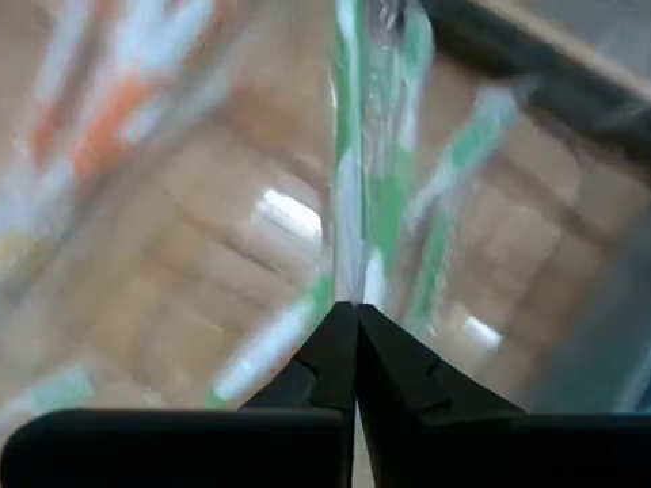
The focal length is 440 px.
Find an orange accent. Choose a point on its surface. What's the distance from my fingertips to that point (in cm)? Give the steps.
Where the fingertips would meet: pixel (356, 320), depth ≈ 10.9 cm
Orange accent: pixel (101, 148), depth ≈ 22.0 cm
Ahead = object depth - fingertip depth = 22.0 - 10.9 = 11.1 cm
Right of the fingertips ≈ -11.8 cm
Down from the fingertips ≈ -6.8 cm
Distance = sqrt(ahead^2 + right^2 + down^2) = sqrt(11.1^2 + (-11.8)^2 + (-6.8)^2) = 17.6 cm
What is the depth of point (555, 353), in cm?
20.8
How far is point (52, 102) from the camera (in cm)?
22.4
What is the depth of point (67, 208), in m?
0.218
